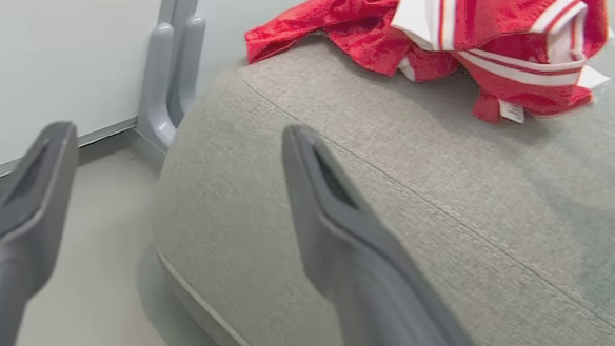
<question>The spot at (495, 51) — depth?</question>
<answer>0.405m</answer>
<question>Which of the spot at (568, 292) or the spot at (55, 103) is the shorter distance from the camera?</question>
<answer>the spot at (568, 292)</answer>
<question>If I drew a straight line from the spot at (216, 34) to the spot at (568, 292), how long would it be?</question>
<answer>0.613m</answer>
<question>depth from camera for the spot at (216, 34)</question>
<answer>0.813m</answer>
